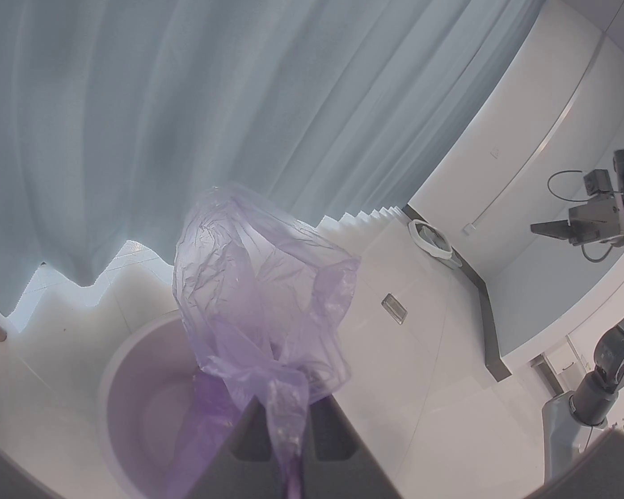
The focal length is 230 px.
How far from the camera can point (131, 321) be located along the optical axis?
0.377 metres

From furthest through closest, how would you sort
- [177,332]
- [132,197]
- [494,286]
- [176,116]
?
[494,286], [132,197], [176,116], [177,332]

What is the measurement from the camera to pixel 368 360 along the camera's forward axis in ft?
2.174

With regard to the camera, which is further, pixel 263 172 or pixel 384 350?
pixel 384 350

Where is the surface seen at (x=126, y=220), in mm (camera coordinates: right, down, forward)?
(-381, -62, 389)

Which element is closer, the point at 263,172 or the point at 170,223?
the point at 170,223

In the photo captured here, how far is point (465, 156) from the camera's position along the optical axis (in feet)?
5.597

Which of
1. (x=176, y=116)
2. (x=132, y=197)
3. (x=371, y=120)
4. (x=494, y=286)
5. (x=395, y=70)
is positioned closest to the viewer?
(x=176, y=116)

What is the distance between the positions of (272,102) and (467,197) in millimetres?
1989

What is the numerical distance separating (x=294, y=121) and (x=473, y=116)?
1.916m

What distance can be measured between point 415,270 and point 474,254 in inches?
40.77

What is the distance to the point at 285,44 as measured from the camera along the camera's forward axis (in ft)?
1.134

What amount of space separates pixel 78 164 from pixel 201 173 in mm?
194

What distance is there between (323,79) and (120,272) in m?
0.614

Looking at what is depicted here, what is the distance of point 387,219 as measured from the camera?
66.49 inches

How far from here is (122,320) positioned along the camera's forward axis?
0.366m

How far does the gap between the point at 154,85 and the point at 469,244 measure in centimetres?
233.5

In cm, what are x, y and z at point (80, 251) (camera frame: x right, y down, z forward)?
(-38.0, 0.2, 27.3)

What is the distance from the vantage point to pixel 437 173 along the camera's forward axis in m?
1.864

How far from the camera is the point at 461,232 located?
1.900 metres

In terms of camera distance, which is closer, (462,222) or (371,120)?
(371,120)

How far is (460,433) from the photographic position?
0.612 metres

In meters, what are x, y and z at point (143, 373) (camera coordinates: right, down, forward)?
(-0.207, 0.157, 0.223)
